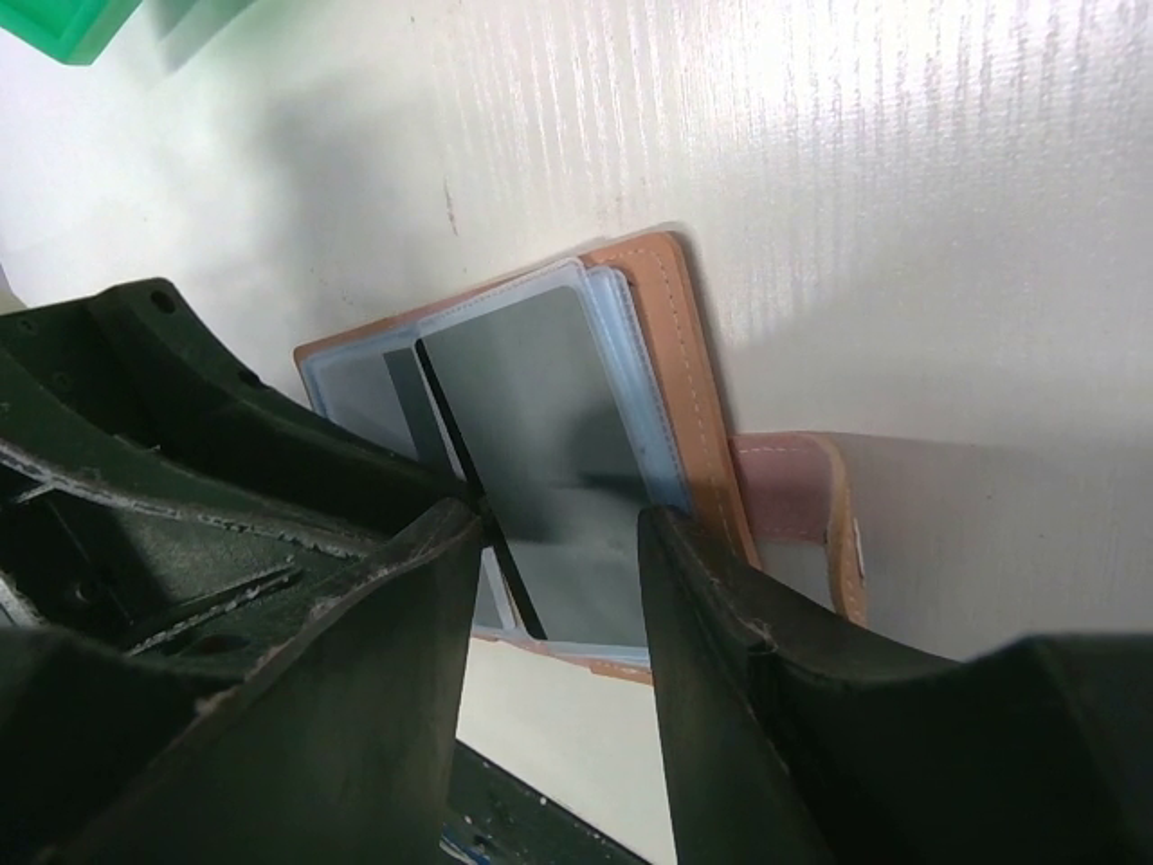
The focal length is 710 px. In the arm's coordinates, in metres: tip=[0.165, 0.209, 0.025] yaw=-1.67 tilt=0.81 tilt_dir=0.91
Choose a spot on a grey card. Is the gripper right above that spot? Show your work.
Grey card: pixel (523, 379)
Going straight down, the gripper lands at: (602, 489)
Error right in the picture ≈ -0.024 m
Error up in the picture ≈ 0.020 m
Picture right, in the arm's axes = (cos(yaw), sin(yaw)) = (cos(-1.67), sin(-1.67)) = (-0.099, -0.995)
Picture up, in the arm's axes = (-sin(yaw), cos(yaw)) = (0.995, -0.099)
Move = error right · picture right + error up · picture up = -0.024 · (-0.099, -0.995) + 0.020 · (0.995, -0.099) = (0.022, 0.022) m
Goal = tip + move = (0.165, 0.209) + (0.022, 0.022) = (0.187, 0.231) m
Length of the move = √(0.022² + 0.022²) = 0.031 m
Lined up (within 0.02 m)? 0.031 ≥ 0.02, so no
